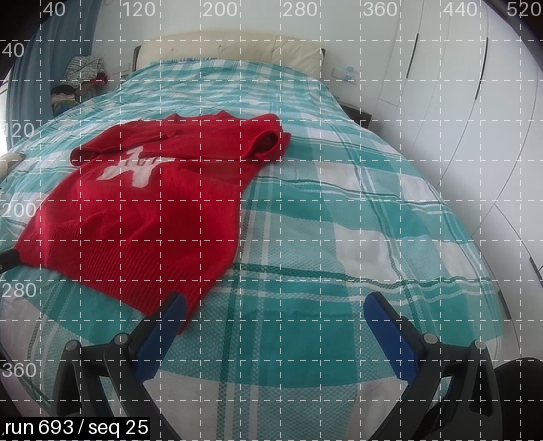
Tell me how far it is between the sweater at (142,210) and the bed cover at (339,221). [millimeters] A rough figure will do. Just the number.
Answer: 222
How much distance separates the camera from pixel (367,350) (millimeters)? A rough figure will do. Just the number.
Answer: 135
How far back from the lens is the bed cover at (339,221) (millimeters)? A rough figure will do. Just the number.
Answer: 243
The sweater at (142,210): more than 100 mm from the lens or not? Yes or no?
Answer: yes
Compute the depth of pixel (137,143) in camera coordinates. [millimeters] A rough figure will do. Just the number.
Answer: 311
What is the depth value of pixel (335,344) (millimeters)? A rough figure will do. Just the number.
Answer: 138
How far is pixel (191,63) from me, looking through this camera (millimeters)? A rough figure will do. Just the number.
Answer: 1079
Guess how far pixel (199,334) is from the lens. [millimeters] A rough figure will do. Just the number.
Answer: 130
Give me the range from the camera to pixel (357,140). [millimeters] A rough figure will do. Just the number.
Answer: 443
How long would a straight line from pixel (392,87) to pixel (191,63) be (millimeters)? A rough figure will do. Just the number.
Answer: 1691
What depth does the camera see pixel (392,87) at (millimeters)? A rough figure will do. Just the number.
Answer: 1294
